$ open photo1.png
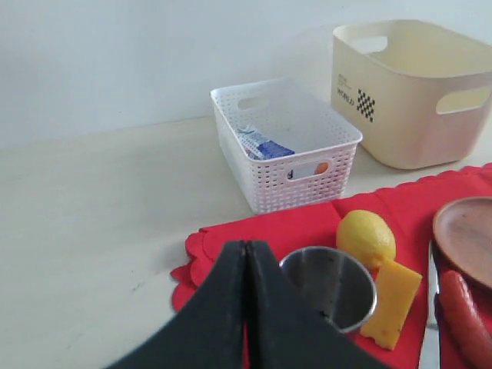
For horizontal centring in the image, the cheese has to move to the left.
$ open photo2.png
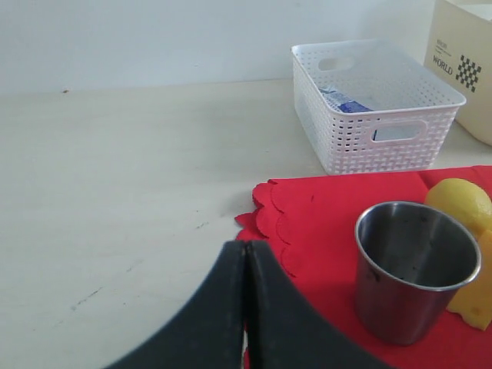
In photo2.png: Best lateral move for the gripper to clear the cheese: left.
